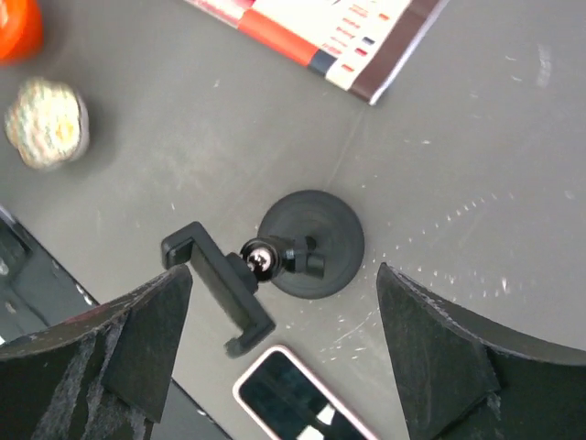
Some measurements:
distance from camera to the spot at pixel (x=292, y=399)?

14.5 inches.

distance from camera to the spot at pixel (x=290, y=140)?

15.3 inches.

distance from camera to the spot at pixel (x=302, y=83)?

15.3 inches.

